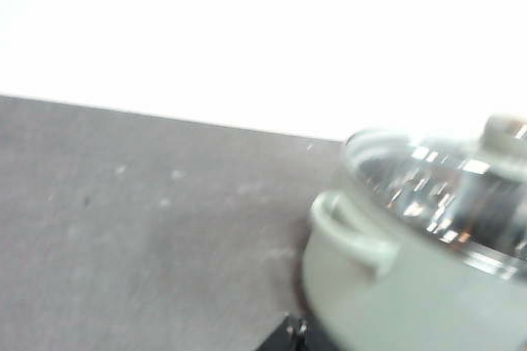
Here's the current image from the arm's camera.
- end effector to the pot near column 422, row 317 axial: 14.9 cm.
- the pot near column 422, row 317 left/right from fingers: 8.1 cm to the right.
